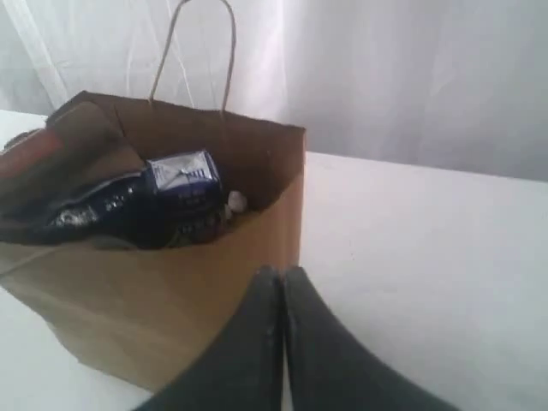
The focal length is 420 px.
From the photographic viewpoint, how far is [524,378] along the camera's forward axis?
0.44 meters

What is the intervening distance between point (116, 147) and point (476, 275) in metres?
0.46

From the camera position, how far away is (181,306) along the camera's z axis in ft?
0.89

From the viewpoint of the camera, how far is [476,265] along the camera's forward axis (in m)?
0.55

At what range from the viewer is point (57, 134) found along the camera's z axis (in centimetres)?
27.0

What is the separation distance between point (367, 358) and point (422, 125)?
28.14 inches

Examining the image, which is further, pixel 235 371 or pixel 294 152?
pixel 294 152

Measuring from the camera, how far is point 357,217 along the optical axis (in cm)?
62.6

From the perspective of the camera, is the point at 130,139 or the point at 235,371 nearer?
the point at 235,371

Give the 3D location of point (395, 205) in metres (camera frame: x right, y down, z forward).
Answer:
(0.185, 0.027, 0.640)

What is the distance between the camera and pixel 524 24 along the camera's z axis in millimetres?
594

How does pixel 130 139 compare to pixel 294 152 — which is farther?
pixel 130 139

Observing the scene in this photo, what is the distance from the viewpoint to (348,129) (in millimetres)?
778

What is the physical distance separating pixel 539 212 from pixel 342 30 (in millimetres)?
399

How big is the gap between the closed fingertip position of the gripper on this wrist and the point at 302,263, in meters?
0.45

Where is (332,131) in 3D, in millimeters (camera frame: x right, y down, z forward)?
(112, -104, 791)

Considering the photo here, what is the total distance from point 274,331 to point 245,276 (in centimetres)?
18.9

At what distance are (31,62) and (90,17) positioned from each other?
214 mm

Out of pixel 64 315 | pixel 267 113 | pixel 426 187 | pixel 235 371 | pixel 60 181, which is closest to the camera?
pixel 235 371

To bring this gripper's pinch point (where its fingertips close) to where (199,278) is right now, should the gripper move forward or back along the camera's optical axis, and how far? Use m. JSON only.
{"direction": "forward", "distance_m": 0.134}

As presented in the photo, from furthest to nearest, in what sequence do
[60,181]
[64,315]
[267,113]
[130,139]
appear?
[267,113]
[130,139]
[64,315]
[60,181]

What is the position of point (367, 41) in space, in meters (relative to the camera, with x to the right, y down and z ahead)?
(0.149, -0.229, 0.667)

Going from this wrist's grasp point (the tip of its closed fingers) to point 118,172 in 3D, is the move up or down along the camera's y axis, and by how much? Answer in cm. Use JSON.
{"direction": "up", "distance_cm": 4.4}

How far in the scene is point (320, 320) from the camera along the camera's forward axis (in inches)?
3.40

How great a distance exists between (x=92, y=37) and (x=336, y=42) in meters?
0.49

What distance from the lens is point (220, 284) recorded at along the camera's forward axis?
26.4cm

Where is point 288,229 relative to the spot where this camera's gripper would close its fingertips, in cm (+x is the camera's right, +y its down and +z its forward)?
(1.0, -0.3, 18.3)
